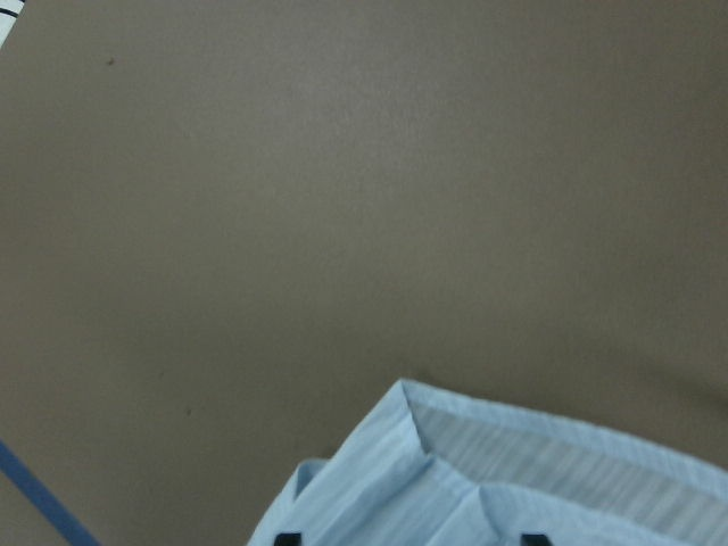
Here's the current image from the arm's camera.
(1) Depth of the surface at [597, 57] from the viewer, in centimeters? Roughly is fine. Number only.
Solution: 19
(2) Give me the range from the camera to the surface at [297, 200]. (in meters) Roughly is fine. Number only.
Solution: 0.22
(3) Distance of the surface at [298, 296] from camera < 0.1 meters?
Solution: no
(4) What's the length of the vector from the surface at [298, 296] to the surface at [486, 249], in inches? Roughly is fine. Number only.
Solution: 3
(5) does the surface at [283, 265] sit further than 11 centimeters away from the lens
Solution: yes
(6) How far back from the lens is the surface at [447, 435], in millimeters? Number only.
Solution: 188
